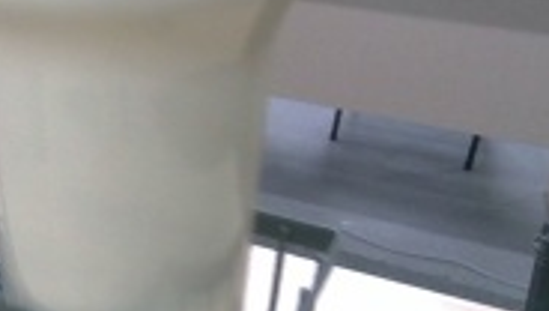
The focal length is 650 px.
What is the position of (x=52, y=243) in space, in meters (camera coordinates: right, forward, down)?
(-0.056, 0.157, 0.022)

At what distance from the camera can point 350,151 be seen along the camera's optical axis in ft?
7.201

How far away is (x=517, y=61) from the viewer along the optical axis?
1430 millimetres

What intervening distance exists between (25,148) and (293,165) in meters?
1.893

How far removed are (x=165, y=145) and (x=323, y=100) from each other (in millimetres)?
1445

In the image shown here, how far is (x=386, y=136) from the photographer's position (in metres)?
2.331

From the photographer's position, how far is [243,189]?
0.564 ft

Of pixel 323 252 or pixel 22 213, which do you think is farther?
pixel 323 252

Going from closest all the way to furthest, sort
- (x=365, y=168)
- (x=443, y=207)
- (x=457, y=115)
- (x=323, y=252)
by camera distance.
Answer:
(x=323, y=252) → (x=457, y=115) → (x=443, y=207) → (x=365, y=168)

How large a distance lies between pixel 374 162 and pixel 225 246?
1.989m

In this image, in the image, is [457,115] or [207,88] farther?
[457,115]

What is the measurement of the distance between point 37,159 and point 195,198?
0.039 metres

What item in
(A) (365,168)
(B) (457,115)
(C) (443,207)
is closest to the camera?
(B) (457,115)

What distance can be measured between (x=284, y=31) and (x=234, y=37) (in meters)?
1.413

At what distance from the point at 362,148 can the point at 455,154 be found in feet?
0.990

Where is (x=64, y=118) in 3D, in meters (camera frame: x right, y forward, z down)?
(-0.047, 0.141, -0.009)

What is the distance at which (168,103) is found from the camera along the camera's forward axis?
144mm

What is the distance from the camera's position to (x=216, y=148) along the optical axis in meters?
0.156

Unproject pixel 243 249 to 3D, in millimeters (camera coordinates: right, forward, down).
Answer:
(-9, 184, 27)

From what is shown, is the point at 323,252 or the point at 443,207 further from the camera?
the point at 443,207

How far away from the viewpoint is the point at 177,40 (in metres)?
0.136

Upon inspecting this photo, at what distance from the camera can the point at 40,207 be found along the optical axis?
15.3 cm

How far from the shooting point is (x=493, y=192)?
2045 mm
